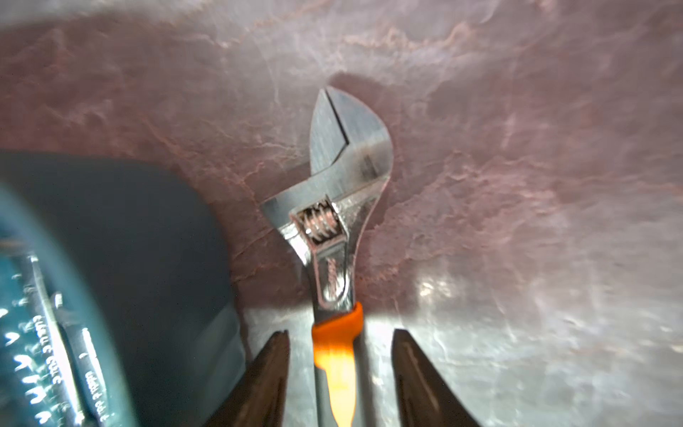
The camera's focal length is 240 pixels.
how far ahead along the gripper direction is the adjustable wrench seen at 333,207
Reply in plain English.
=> Along where the gripper points, the separation between its tips and the adjustable wrench seen at 333,207 is 0.9 in.
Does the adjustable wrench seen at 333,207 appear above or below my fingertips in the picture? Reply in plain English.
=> The adjustable wrench seen at 333,207 appears above the fingertips in the picture.
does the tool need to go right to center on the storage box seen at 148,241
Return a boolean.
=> false
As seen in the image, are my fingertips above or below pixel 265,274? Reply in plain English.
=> In the image, the fingertips are below pixel 265,274.
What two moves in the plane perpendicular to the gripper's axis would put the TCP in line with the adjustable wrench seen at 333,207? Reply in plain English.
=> The alignment correction needed for the adjustable wrench seen at 333,207 in the end effector's frame is 0.1 in left and 1.8 in up.
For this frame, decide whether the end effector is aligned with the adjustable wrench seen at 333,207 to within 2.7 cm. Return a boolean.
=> false
